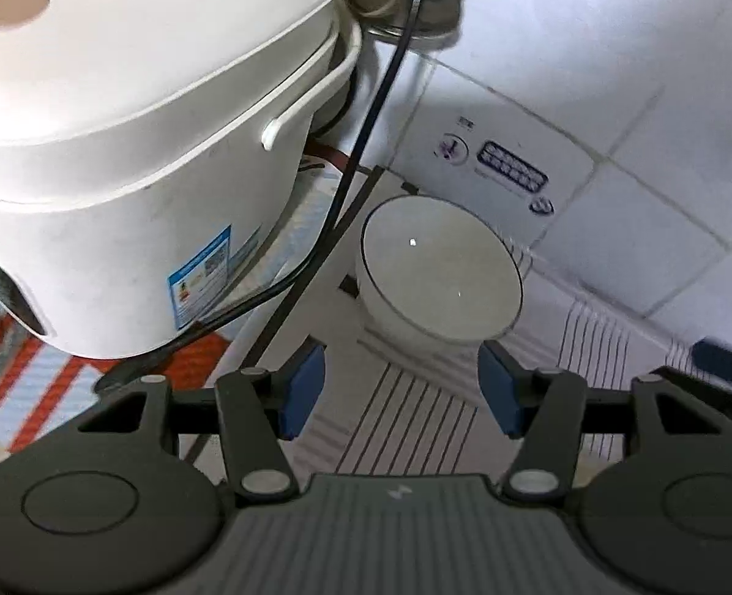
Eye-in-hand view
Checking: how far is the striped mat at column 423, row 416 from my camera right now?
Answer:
301 mm
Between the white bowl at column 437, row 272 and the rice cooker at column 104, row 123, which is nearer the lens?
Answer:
the rice cooker
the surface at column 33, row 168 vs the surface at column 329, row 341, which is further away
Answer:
the surface at column 329, row 341
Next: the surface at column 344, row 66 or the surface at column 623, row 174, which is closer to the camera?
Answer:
the surface at column 344, row 66
